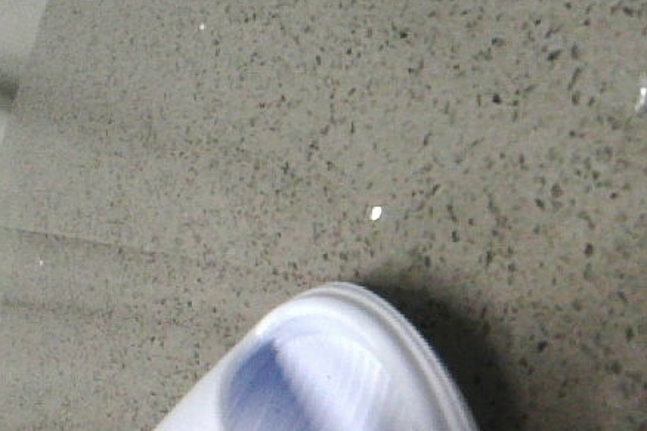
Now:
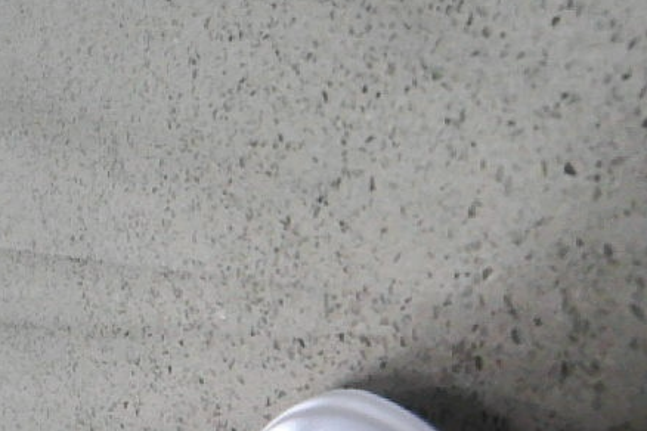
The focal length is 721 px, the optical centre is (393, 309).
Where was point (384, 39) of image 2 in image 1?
[365, 9]
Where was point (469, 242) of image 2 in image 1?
[422, 166]
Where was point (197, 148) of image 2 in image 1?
[217, 114]
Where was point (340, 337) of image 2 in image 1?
[324, 257]
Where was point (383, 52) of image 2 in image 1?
[363, 19]
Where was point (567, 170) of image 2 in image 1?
[495, 100]
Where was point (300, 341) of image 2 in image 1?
[294, 265]
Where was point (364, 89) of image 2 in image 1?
[348, 51]
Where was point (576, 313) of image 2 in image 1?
[498, 211]
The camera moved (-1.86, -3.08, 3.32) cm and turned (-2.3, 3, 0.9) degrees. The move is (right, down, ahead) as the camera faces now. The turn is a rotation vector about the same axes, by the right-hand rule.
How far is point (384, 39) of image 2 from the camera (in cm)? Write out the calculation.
Match in image 1: (365, 9)
Lens distortion: small
With the camera's turn undone = (365, 9) rotated by (2.3, -3, -0.9) degrees = (321, -26)
Parallax in y = -26 - 39 = -65 px
Pixels from centre = -26 - 309 = -335 px
Depth = (focal length * move down - pixels from centre * move ahead) / parallax = (721 * (-3.08) - (-335) * 3.32) / (-65) = (-2220.68 - (-1112.2)) / (-65) = -1108.48 / (-65) = 17.1 cm
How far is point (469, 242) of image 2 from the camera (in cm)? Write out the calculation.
Match in image 1: (422, 166)
Lens distortion: small
With the camera's turn undone = (422, 166) rotated by (2.3, -3, -0.9) degrees = (382, 136)
Parallax in y = 136 - 242 = -106 px
Pixels from centre = 136 - 309 = -173 px
Depth = (focal length * move down - pixels from centre * move ahead) / parallax = (721 * (-3.08) - (-173) * 3.32) / (-106) = (-2220.68 - (-574.36)) / (-106) = -1646.32 / (-106) = 15.5 cm
